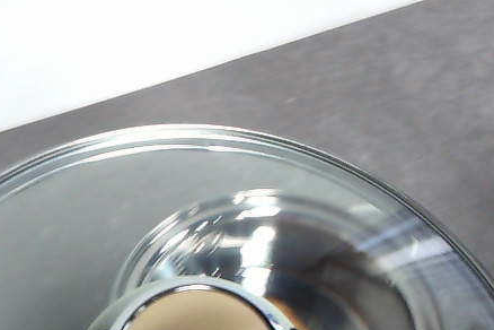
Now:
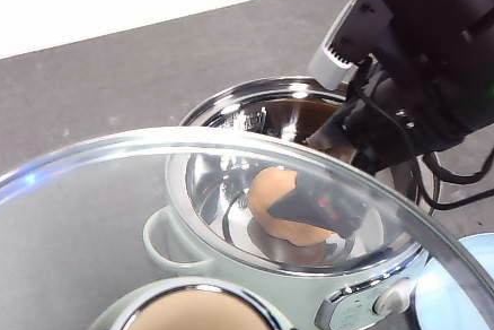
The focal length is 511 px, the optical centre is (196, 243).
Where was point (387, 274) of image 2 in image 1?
out of view
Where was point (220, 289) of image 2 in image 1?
moved
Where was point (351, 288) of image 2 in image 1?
out of view
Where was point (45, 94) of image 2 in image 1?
out of view
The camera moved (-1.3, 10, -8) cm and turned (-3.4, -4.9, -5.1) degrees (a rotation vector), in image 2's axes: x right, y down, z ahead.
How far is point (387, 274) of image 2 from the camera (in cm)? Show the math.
Same point in image 1: out of view, so can't triangulate
Estimated depth ≈ 40.1 cm
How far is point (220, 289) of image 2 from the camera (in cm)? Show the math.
Same point in image 1: it moved, so can't triangulate
Estimated depth ≈ 11.9 cm
